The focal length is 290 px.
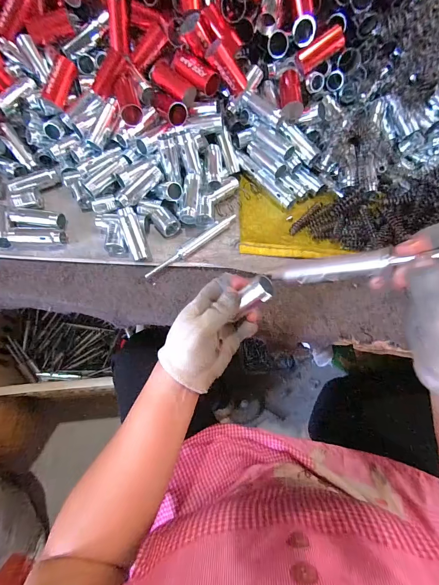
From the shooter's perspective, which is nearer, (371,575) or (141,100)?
(371,575)

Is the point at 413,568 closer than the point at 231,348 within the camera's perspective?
Yes

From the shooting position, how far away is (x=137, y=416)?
11.43 inches

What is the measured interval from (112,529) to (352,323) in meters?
0.340

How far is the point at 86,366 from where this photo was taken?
2.522 ft

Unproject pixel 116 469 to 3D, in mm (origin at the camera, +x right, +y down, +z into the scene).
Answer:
(-99, 171, 280)

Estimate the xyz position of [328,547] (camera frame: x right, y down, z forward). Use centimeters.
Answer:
(7.9, 18.5, 21.1)

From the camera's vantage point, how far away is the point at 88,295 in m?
0.387

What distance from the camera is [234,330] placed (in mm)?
317

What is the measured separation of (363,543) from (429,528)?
0.913ft

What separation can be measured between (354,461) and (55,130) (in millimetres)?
681

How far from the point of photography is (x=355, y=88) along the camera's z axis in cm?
44.5

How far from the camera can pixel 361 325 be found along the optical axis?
37.6cm

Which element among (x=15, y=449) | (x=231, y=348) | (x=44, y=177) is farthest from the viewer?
(x=15, y=449)

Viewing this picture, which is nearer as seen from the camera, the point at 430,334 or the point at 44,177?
the point at 430,334

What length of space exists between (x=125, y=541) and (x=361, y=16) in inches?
27.10

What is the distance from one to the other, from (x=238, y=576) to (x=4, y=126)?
605mm

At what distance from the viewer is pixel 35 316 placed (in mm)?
779

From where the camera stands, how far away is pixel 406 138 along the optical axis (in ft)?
1.396

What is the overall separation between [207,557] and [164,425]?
4.16 inches

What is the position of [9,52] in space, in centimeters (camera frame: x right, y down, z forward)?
(-32.2, -36.9, 44.6)

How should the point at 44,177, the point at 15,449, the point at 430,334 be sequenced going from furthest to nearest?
the point at 15,449, the point at 44,177, the point at 430,334

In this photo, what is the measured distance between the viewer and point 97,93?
42.1cm
